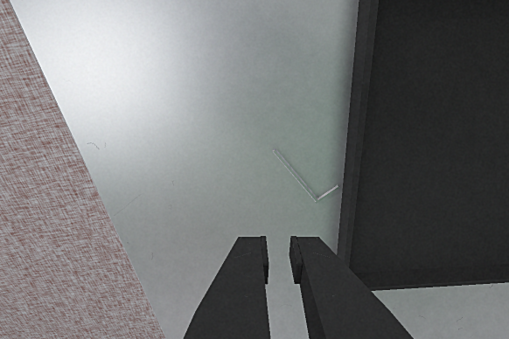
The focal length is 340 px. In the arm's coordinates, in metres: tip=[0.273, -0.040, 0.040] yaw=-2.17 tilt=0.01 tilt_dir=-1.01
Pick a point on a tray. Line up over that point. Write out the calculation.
Tray: at (482, 134)
Where the gripper would land: (258, 125)
Gap right in the image ~ 0.165 m
Gap up in the image ~ -0.005 m
Image right, in the arm's axes = (cos(yaw), sin(yaw)) = (cos(-2.17), sin(-2.17)) = (-0.564, -0.826)
Image up, in the arm's axes = (-sin(yaw), cos(yaw)) = (0.826, -0.564)
Move = gap right * image right + gap up * image up = 0.165 * (-0.564, -0.826) + (-0.005) * (0.826, -0.564) = (-0.097, -0.133) m
Target = tip + move = (0.273, -0.040) + (-0.097, -0.133) = (0.176, -0.173) m
Distance to move = sqrt((-0.097)**2 + (-0.133)**2) = 0.165 m
Lined up to begin with (within 0.02 m)? 0.165 >= 0.02, so no
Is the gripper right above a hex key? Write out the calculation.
Hex key: at (301, 181)
Where the gripper would land: (258, 125)
Gap right in the image ~ 0.035 m
Gap up in the image ~ -0.044 m
Image right, in the arm's axes = (cos(yaw), sin(yaw)) = (cos(-2.17), sin(-2.17)) = (-0.564, -0.826)
Image up, in the arm's axes = (-sin(yaw), cos(yaw)) = (0.826, -0.564)
Move = gap right * image right + gap up * image up = 0.035 * (-0.564, -0.826) + (-0.044) * (0.826, -0.564) = (-0.056, -0.004) m
Target = tip + move = (0.273, -0.040) + (-0.056, -0.004) = (0.217, -0.044) m
Distance to move = sqrt((-0.056)**2 + (-0.004)**2) = 0.056 m
Lined up (within 0.02 m)? 0.056 >= 0.02, so no
